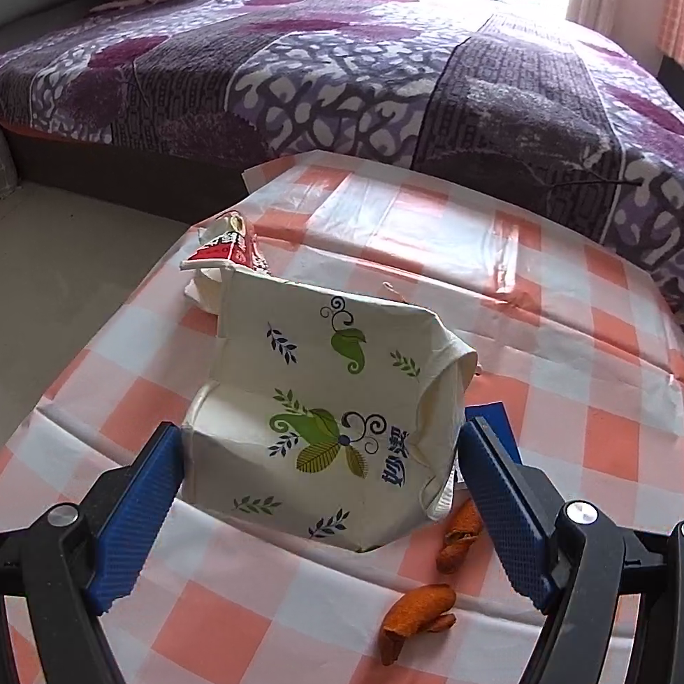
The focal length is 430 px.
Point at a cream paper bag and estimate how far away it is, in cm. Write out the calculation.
Location: (325, 420)
Edges: (301, 535), (353, 294)
Size in pixels = √((353 - 301)² + (535 - 294)²) = 247 px
Actual size ≈ 7.0 cm
Depth = focal length × actual size / size in pixels = 430 × 7.0 / 247 = 12.2 cm
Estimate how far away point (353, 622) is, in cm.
20.6
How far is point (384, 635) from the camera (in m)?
0.188
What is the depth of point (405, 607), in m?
0.198
